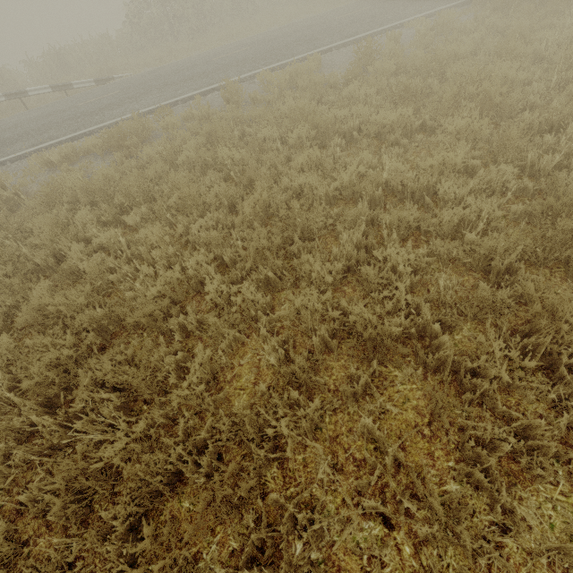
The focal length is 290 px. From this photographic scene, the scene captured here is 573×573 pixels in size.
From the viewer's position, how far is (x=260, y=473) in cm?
243

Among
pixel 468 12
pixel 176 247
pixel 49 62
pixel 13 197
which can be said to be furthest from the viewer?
pixel 49 62

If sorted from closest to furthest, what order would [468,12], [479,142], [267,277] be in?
[267,277], [479,142], [468,12]

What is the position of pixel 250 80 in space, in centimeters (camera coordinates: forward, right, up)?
(998, -126, 719)

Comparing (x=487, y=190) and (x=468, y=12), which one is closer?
(x=487, y=190)

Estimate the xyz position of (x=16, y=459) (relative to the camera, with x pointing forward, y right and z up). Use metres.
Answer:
(2.85, -2.69, -1.73)

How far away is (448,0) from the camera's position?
36.4ft

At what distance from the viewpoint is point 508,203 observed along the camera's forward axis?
13.2ft

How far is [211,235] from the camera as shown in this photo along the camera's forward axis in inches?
159

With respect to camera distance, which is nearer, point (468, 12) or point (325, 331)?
point (325, 331)

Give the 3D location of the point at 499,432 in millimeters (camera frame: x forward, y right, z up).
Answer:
(2258, 1676, -1154)

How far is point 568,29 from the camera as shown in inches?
264

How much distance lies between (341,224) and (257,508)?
3.41 meters

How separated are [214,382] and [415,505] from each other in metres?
2.06

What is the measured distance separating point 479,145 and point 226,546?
6054 mm

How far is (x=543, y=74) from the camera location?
5.63 meters

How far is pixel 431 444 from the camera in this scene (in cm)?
240

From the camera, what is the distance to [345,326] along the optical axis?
3.20 meters

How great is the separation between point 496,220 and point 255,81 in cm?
959

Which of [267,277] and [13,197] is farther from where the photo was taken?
[13,197]

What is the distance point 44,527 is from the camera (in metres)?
2.58

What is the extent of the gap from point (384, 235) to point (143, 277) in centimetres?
342

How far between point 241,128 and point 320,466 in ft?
24.1
